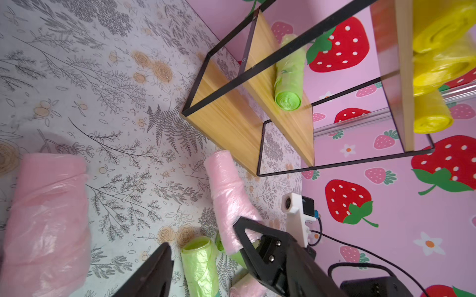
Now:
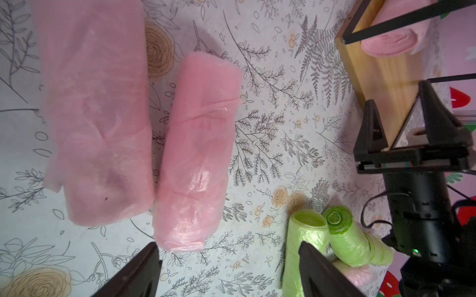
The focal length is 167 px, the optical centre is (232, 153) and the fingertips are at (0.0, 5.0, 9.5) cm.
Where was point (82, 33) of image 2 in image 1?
out of view
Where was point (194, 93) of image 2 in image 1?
[32, 182]
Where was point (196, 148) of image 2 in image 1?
[34, 221]
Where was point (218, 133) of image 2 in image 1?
[60, 204]
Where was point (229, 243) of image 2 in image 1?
out of view
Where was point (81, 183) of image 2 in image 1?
out of view
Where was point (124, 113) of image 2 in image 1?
out of view
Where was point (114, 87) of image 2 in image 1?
out of view
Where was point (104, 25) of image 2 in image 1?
out of view
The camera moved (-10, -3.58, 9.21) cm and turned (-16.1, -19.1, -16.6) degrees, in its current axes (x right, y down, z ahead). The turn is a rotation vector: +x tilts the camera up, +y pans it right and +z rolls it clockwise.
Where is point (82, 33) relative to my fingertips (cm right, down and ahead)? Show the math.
Match in image 1: out of view, so can't triangulate
Estimated depth ≈ 8.5 cm
Right of the camera ≈ -7.6 cm
Down from the camera ≈ -5.8 cm
Offset = (right, down, depth) - fingertips = (-7.6, -5.8, 8.5) - (0.0, 5.0, 9.5) = (-7.6, -10.8, -1.0) cm
Between the fingers? no
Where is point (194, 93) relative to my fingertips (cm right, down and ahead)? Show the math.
Match in image 1: (32, 182)
Lens distortion: small
With the camera's turn undone = (32, 182) rotated by (16.1, 19.1, 16.6) degrees = (133, 95)
Disparity in x = 133 - 194 = -61 px
Pixels from centre = 133 - 232 = -99 px
Depth = (focal length × move right - pixels from centre × move ahead) / disparity = (167 × (-10) - (-99) × 9.21) / (-61) = (-1670 - (-911.79)) / (-61) = -758.21 / (-61) = 12.4 cm
Right of the camera ≈ -2.8 cm
Down from the camera ≈ -4.2 cm
Offset = (right, down, depth) - fingertips = (-2.8, -4.2, 12.4) - (0.0, 5.0, 9.5) = (-2.8, -9.2, 2.9) cm
Between the fingers? no
